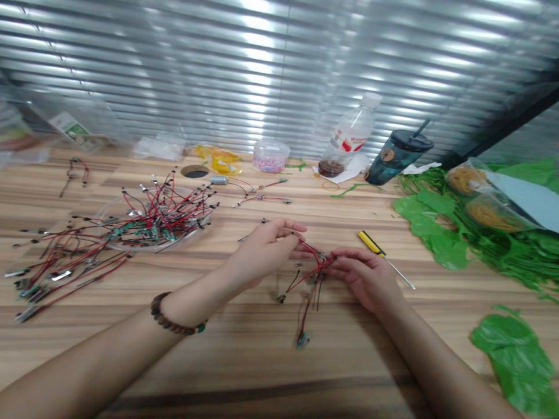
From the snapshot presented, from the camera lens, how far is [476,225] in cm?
37.8

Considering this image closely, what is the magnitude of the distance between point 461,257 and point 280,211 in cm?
37.1

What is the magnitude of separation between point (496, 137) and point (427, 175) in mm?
175

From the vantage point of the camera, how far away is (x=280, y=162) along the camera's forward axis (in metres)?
0.45

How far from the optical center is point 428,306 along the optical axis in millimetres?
262

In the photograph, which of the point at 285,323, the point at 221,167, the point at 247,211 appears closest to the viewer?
the point at 285,323

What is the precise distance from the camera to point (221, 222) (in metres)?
0.34

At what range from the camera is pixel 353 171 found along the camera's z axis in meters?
0.48

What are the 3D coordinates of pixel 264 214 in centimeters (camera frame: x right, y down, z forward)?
(-2.8, 1.3, 36.5)

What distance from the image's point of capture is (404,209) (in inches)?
15.82

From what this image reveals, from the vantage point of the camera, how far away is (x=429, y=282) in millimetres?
293

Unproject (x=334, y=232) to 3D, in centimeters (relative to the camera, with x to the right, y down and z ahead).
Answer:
(10.7, 5.9, 35.0)

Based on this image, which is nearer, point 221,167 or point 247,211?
point 247,211

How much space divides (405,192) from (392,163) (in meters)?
0.12

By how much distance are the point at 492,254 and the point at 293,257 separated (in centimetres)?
42.4

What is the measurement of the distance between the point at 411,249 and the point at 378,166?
0.26 meters

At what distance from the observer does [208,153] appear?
1.528 feet

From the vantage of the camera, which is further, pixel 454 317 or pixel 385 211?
pixel 385 211

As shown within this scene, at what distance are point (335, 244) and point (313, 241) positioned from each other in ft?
0.14

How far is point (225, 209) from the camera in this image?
36.4cm

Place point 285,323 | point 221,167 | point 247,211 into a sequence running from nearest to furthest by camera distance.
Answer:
point 285,323 < point 247,211 < point 221,167

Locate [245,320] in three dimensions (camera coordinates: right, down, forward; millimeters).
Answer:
(-42, 188, 240)

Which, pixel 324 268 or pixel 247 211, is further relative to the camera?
pixel 247 211
